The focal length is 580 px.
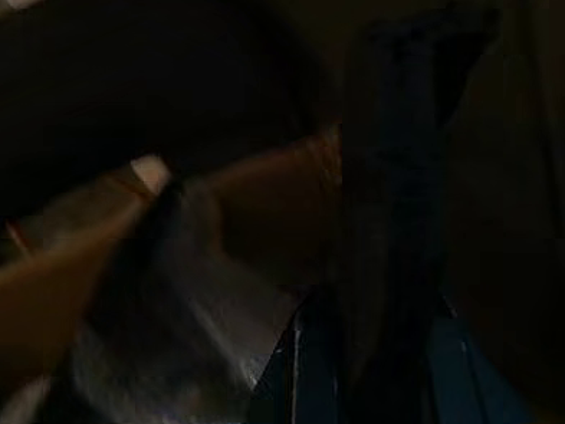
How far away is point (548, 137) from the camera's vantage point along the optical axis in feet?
1.44

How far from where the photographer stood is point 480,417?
7.2 cm

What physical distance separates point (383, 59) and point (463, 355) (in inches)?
1.74

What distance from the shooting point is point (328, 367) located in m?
0.08

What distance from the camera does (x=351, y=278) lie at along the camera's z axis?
78 millimetres

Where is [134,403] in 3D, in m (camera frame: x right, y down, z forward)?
(-0.095, 0.123, 0.383)

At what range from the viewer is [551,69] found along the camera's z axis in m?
0.40

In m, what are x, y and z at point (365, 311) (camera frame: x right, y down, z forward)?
(0.011, 0.013, 0.076)

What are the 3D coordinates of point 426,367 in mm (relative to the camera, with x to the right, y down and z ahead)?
(19, 20, 75)

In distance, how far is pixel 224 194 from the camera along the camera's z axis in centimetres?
52.4

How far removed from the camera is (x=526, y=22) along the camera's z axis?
38.2cm

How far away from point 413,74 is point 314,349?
4.2 cm

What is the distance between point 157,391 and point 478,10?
0.34 meters

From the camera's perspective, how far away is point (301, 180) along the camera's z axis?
0.51m

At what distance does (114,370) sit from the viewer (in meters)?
0.39
